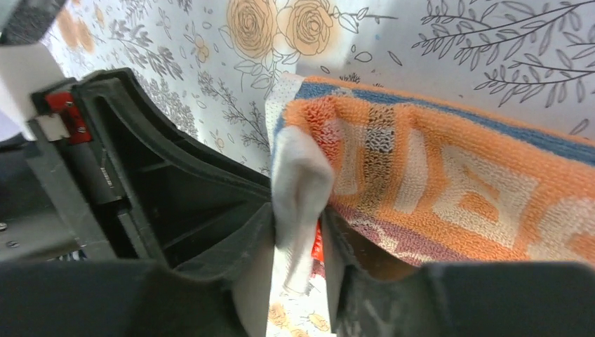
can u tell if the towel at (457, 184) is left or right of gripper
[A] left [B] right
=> B
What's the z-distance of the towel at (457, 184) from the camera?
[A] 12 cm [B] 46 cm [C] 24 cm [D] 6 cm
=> A
